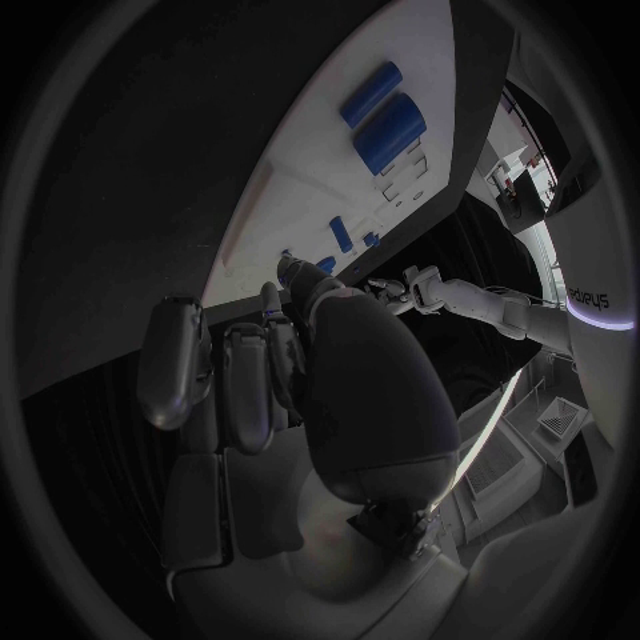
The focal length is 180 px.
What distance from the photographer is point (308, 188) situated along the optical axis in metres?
0.144

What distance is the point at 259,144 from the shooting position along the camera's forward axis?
0.101 metres

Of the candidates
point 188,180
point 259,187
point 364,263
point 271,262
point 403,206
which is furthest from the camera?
point 364,263

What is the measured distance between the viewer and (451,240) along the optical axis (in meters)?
1.060

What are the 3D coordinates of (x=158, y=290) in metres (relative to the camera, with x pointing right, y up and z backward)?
(-0.176, 0.026, -0.154)

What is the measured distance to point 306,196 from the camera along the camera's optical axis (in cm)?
15.2

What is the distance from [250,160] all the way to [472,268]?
5.032 ft

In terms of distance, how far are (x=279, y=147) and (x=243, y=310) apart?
0.949 feet

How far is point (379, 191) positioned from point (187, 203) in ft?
0.768

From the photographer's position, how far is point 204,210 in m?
0.121

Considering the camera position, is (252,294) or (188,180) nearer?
(188,180)

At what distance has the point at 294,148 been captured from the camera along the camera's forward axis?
11.1cm

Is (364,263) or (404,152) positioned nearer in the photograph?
(404,152)

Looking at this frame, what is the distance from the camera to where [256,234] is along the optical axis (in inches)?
6.20

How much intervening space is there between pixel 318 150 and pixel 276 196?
0.152ft

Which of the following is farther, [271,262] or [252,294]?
[252,294]

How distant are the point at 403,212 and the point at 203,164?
1.200 ft

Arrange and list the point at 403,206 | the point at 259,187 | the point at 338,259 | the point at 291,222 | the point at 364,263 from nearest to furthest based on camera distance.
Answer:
the point at 259,187
the point at 291,222
the point at 403,206
the point at 338,259
the point at 364,263

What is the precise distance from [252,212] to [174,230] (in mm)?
70

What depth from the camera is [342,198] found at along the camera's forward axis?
18.9 centimetres

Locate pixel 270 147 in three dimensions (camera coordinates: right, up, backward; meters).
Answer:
(-0.032, 0.097, -0.102)

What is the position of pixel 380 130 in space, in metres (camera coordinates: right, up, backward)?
(0.052, 0.120, -0.106)

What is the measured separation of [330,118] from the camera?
3.87 inches
